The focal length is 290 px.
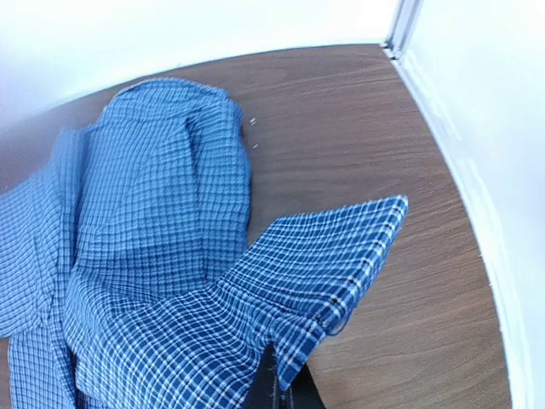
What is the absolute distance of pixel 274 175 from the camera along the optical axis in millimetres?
298

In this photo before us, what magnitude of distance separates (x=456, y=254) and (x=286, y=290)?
0.226 m

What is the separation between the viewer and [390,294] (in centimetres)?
24.7

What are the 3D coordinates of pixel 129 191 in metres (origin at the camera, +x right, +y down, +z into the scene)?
(-0.157, -0.012, 0.282)

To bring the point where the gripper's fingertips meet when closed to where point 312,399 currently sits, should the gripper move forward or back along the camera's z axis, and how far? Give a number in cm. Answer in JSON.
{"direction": "back", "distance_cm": 3.2}

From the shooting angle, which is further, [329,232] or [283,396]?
[329,232]

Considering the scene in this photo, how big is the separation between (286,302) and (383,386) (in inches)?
7.01

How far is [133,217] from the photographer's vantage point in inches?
10.49

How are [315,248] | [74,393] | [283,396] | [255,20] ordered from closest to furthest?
[283,396], [315,248], [74,393], [255,20]

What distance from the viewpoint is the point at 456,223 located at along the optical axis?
0.893 feet

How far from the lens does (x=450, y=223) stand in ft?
0.894

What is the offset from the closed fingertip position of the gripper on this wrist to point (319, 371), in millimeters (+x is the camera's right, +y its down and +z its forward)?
(36, 94, 130)

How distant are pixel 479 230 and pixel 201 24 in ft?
1.491

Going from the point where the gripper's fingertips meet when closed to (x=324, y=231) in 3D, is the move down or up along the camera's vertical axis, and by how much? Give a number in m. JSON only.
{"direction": "up", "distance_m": 0.040}

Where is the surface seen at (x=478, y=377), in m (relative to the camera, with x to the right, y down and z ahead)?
(0.205, 0.178, 0.206)

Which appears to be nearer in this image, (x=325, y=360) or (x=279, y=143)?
(x=325, y=360)

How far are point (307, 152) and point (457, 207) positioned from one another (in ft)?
0.594

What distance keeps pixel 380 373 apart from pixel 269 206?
193 mm

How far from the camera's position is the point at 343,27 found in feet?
1.286

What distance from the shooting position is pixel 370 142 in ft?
1.028

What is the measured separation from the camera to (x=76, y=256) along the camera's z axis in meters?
0.257

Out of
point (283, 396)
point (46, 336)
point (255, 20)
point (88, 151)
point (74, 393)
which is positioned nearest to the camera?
point (283, 396)

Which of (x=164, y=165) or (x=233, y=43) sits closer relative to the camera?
(x=164, y=165)

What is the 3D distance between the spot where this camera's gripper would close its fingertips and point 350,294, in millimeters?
35

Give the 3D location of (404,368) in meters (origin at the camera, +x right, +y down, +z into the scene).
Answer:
(0.118, 0.153, 0.218)

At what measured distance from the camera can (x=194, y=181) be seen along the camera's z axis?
11.14 inches

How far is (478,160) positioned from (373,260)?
30.5 centimetres
